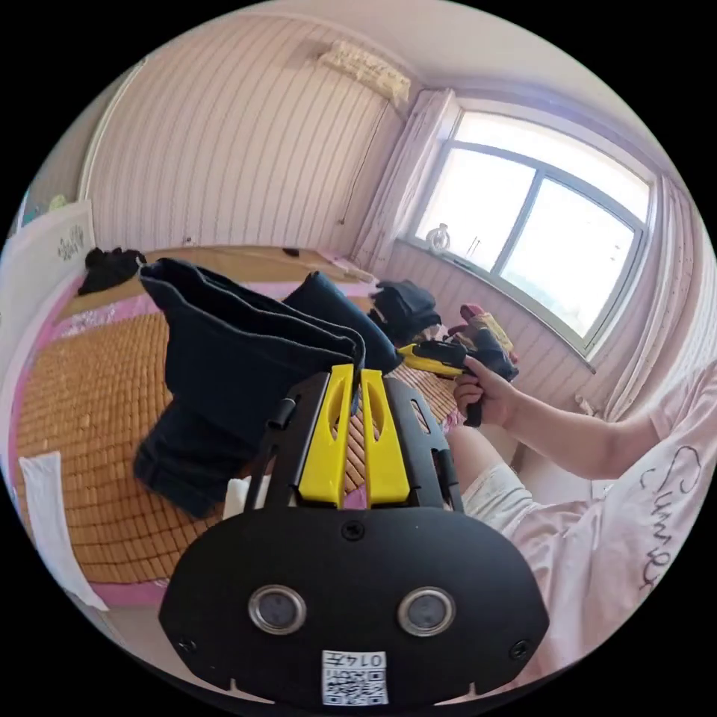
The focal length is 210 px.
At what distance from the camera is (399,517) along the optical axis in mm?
49

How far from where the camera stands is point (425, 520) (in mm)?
47

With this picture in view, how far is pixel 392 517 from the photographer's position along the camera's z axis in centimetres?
4.9

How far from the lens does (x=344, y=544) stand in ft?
0.139
